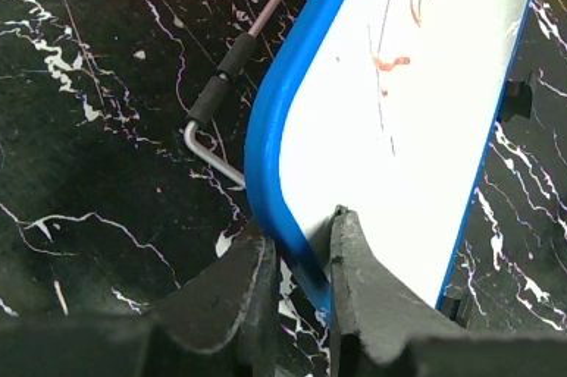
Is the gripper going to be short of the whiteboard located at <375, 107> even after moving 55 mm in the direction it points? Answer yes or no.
No
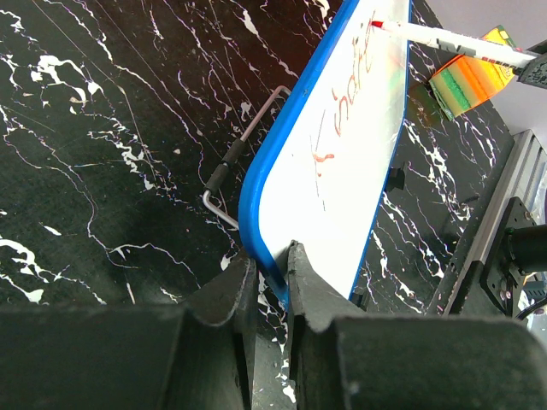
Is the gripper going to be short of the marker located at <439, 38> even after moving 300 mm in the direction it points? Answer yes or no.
No
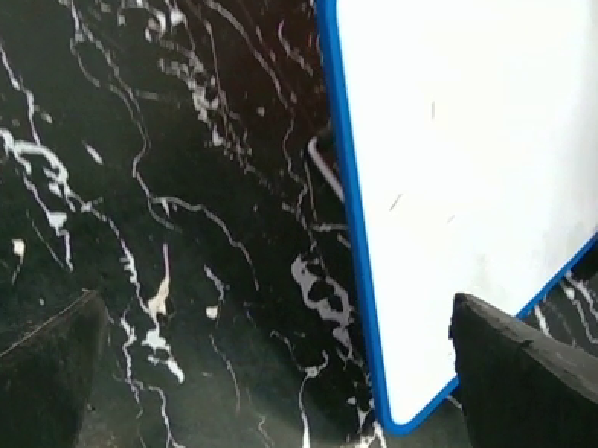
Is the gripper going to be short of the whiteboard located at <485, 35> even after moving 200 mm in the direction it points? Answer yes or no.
No
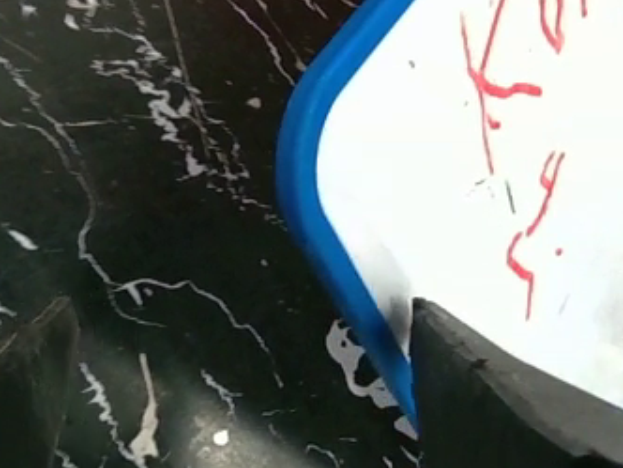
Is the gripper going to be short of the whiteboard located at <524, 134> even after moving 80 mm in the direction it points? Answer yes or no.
No
